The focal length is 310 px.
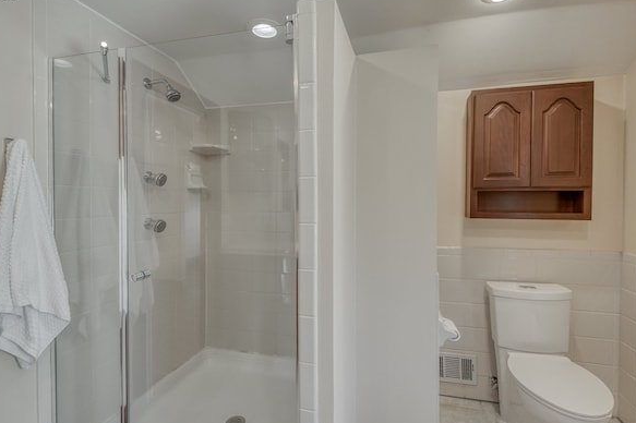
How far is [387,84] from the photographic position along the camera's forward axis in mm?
1409

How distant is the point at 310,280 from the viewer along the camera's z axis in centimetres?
103

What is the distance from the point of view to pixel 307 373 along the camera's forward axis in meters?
1.03

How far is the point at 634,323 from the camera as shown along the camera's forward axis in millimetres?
1766

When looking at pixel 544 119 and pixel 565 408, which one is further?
pixel 544 119

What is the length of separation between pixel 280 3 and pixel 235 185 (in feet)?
2.94

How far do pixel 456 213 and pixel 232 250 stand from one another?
1.49 m

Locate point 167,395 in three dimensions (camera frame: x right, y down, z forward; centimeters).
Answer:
(-79, 96, 160)

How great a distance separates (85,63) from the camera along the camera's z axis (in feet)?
4.51

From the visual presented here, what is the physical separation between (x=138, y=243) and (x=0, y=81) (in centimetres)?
79

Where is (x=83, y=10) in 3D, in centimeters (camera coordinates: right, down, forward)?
(-107, -91, 143)

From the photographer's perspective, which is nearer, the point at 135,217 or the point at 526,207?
the point at 135,217

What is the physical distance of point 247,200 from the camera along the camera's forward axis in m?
1.69

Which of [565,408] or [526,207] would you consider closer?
[565,408]

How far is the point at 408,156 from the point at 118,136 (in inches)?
52.8

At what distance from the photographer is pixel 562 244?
198 cm

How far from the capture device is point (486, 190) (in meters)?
1.98

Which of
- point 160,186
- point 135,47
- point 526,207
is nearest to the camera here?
point 135,47

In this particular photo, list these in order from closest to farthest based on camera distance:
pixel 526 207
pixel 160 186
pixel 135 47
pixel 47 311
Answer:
pixel 47 311
pixel 135 47
pixel 160 186
pixel 526 207

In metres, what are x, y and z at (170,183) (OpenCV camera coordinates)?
(-0.81, -0.15, 1.72)

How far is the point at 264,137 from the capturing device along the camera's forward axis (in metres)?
1.55

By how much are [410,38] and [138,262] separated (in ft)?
6.01

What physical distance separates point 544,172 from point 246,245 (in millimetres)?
1809
